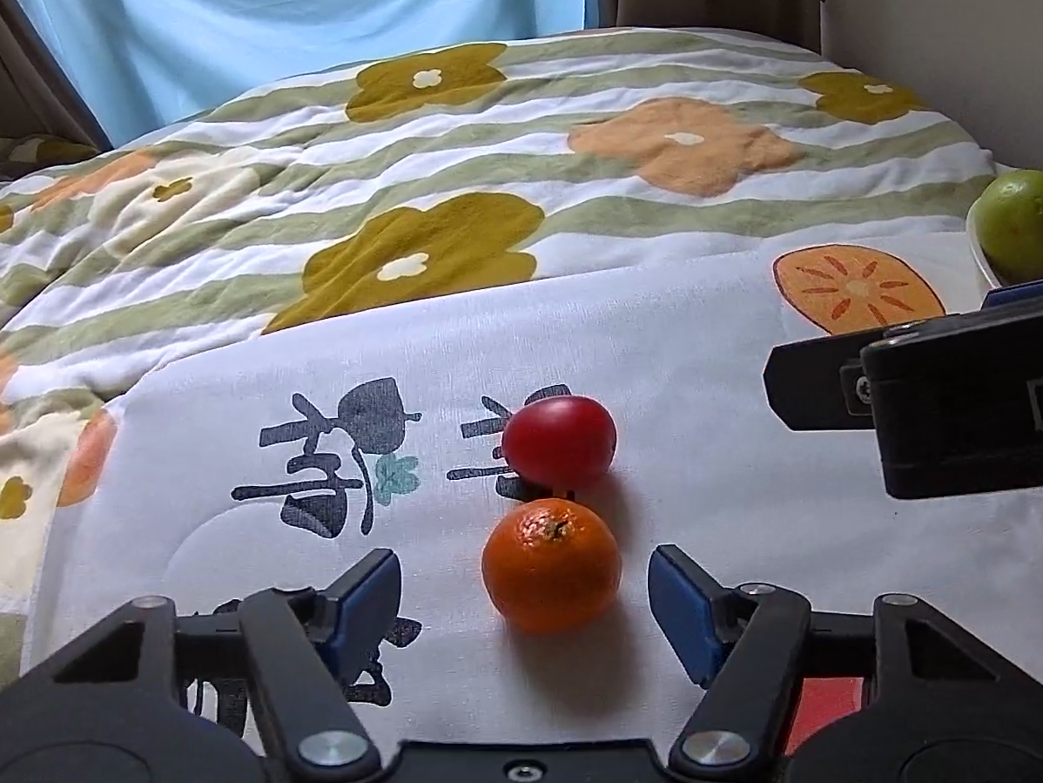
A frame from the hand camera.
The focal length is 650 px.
From the camera's view, does putting your hand on the right side of the orange @ column 553, row 566 and pushing move the orange @ column 553, row 566 toward the green round fruit @ column 1026, row 212?
No.
Compared with the orange @ column 553, row 566, which side edge of the frame is the green round fruit @ column 1026, row 212 closer to, right or left?
Right.
If the items were numbered upward starting from the bottom of the picture, which of the orange @ column 553, row 566 or the green round fruit @ column 1026, row 212 gets the larger number?
The green round fruit.
If the image is read out row by row starting from the top, is the green round fruit @ column 1026, row 212 reached after the orange @ column 553, row 566?
No.
